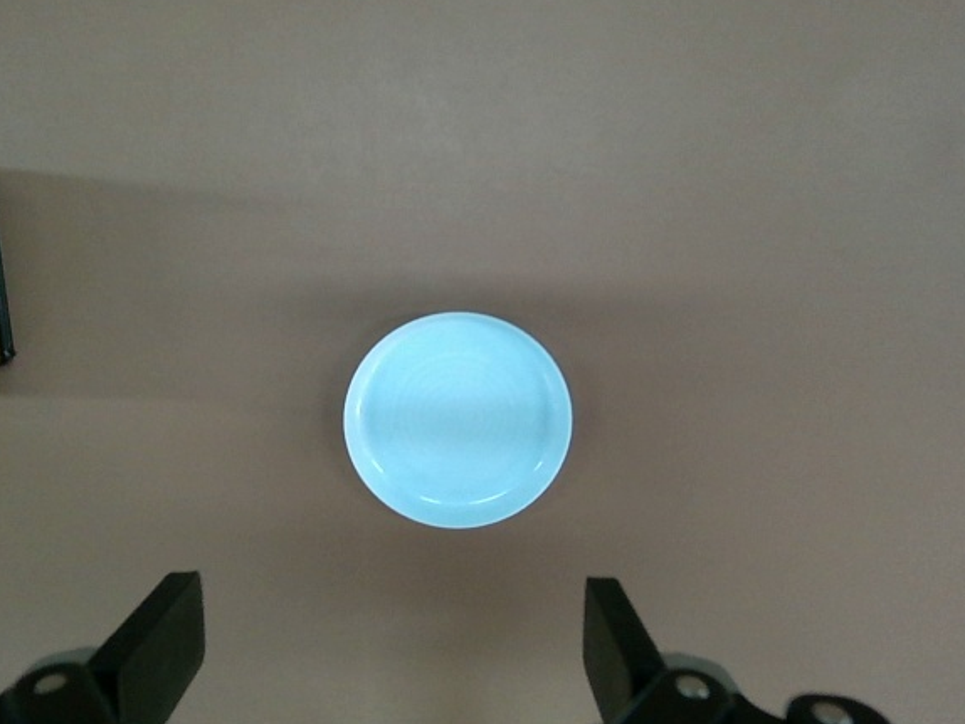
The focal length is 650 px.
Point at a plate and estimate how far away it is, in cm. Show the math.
Pixel: (459, 412)
Opposite edges: (343, 420), (570, 420)
Span in the image = 570 - 343 = 227 px
Actual span: about 18.5 cm
Depth = focal length * actual span / span in the image = 650 * 18.5 / 227 = 53.0 cm
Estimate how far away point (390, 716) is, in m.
0.612
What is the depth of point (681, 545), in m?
0.565
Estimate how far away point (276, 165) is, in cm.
49.8
